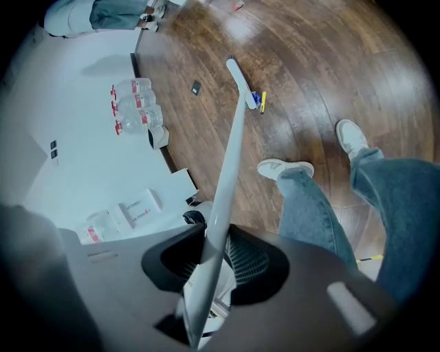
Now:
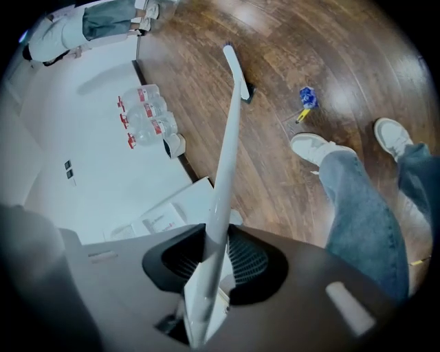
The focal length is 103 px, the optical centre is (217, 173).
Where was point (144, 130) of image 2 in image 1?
[131, 118]
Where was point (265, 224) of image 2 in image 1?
[239, 213]
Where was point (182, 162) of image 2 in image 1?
[164, 154]
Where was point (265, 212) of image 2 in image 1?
[237, 200]
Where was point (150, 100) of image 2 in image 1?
[141, 92]
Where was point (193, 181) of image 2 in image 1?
[172, 172]
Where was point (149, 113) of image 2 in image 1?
[139, 103]
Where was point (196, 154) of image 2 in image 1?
[177, 146]
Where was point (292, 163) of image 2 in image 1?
[256, 148]
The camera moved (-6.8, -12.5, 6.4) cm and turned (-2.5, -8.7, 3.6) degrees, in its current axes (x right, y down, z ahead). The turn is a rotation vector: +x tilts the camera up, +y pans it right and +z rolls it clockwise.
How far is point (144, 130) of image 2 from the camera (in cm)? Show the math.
Same point in image 1: (131, 118)
Lens distortion: too large to triangulate
Depth by eye ≈ 86.9 cm
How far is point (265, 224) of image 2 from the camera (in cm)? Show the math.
Same point in image 1: (239, 213)
Lens distortion: too large to triangulate
Depth by eye ≈ 76.0 cm
